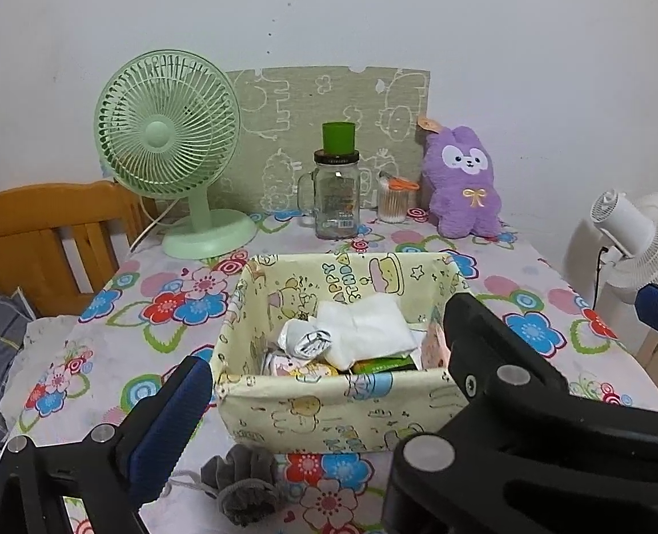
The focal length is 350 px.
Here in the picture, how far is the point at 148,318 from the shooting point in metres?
0.41

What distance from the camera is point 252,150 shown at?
63.6cm

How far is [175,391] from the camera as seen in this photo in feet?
0.29

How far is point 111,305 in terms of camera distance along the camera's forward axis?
42.5cm

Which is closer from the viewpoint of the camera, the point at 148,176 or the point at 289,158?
the point at 148,176

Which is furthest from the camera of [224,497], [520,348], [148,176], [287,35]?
[287,35]

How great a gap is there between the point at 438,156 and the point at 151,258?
1.728 ft

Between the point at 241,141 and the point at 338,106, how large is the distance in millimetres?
195

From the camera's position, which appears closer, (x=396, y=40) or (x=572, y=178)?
(x=396, y=40)

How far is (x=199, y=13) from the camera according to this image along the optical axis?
489 mm

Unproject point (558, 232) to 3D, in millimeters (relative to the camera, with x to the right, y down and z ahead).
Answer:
(580, -86, 752)

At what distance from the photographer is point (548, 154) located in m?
0.65

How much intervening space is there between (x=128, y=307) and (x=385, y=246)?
0.40 metres

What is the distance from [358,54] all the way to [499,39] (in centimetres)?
29.0

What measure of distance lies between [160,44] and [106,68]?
130 mm

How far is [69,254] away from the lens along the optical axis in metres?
0.70

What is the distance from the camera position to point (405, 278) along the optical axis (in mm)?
333

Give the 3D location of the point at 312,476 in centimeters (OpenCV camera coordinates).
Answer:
(-1.5, 16.0, 23.5)

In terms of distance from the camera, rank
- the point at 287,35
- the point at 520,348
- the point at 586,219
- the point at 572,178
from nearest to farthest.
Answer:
the point at 520,348 → the point at 287,35 → the point at 572,178 → the point at 586,219

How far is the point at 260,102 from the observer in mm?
590

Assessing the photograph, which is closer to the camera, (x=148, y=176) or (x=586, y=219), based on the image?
(x=148, y=176)

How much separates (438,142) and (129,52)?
2.052ft

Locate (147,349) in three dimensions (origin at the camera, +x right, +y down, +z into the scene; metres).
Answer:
(-0.207, 0.093, 0.355)
